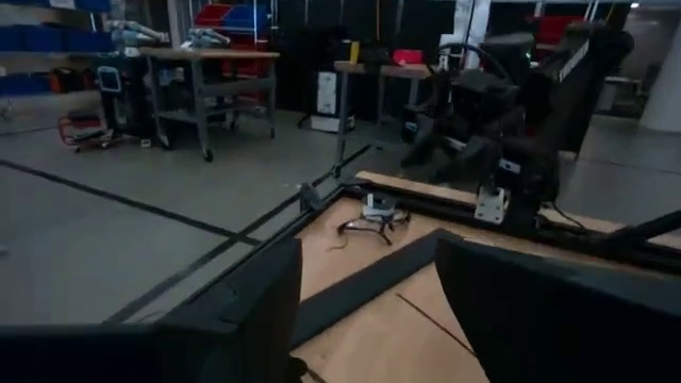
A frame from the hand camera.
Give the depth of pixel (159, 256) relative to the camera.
183.1 cm
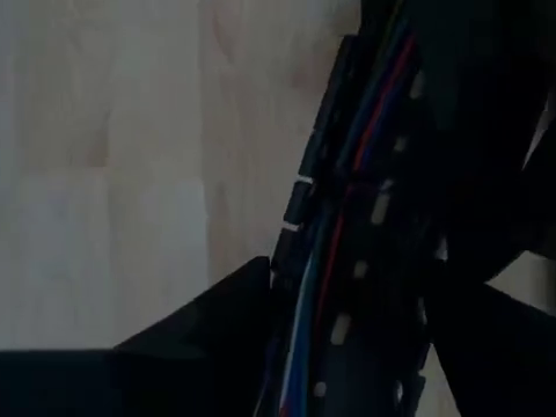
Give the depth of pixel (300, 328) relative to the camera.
9.6 cm
